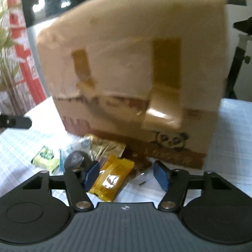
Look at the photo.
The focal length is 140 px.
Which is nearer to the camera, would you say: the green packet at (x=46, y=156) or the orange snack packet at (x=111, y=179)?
the orange snack packet

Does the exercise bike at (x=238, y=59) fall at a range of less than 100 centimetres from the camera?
yes

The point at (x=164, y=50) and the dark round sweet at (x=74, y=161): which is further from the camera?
the dark round sweet at (x=74, y=161)

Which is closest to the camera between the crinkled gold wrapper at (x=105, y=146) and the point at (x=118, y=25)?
the point at (x=118, y=25)

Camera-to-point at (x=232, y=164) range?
17.7 centimetres

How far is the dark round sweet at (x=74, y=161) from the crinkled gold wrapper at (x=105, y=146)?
6.1 centimetres

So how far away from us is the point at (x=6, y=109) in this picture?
53.8 centimetres

